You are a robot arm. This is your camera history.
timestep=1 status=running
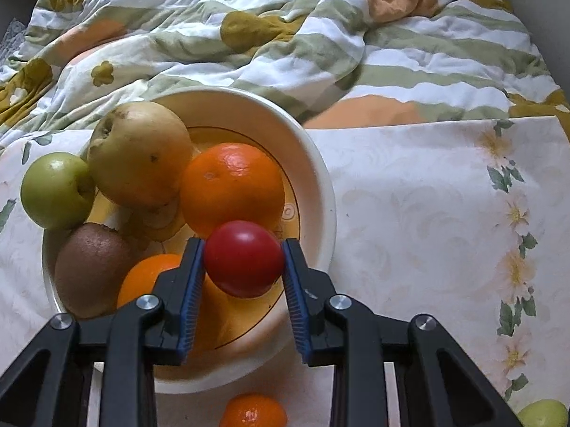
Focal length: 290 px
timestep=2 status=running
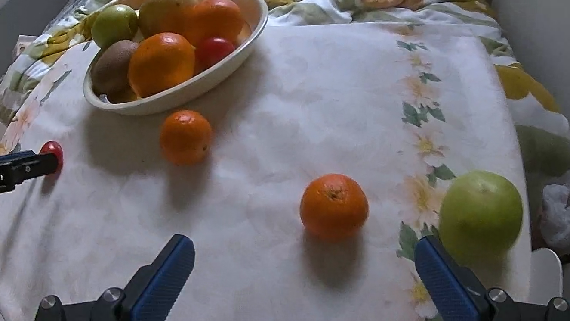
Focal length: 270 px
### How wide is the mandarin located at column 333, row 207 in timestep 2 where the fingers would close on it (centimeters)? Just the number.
3.6

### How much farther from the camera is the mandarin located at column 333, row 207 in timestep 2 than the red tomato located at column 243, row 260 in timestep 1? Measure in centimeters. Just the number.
2.8

